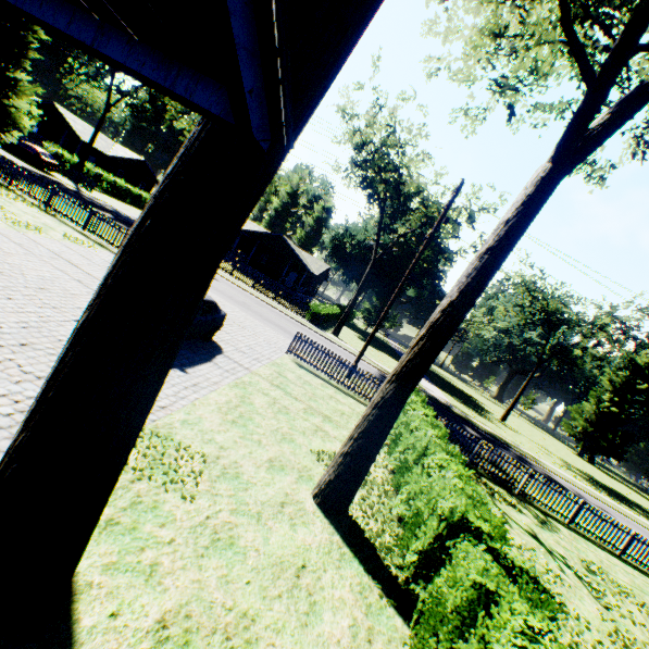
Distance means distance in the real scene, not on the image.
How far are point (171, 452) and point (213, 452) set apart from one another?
0.87 meters

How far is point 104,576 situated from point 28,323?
6149mm

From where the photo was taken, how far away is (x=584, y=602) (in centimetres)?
933

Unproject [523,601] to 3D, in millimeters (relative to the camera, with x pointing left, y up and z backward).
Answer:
(-2481, -3450, -4332)

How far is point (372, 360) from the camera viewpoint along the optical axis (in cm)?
3163

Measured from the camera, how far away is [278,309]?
29872 mm

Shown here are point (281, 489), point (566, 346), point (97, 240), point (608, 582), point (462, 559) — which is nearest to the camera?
point (462, 559)

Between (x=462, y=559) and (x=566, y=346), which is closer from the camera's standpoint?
(x=462, y=559)

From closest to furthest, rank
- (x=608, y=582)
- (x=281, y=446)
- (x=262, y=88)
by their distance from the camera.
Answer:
(x=262, y=88)
(x=281, y=446)
(x=608, y=582)

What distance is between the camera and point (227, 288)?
1030 inches

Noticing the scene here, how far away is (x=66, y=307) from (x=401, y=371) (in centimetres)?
877

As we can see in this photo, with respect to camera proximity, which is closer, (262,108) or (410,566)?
(262,108)

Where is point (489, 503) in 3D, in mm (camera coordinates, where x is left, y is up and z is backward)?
(-3340, -3617, -7009)

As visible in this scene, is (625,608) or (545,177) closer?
(545,177)

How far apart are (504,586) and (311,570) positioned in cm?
274

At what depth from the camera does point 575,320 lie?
4203 centimetres

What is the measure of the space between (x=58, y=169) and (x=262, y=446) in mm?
38385

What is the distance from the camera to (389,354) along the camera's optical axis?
47.5 meters

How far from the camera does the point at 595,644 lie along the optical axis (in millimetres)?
7647

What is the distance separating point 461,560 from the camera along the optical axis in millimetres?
4894

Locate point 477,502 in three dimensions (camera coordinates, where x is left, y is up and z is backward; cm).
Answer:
(-291, -337, -657)

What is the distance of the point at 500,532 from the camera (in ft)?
18.9

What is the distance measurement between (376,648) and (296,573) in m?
1.40
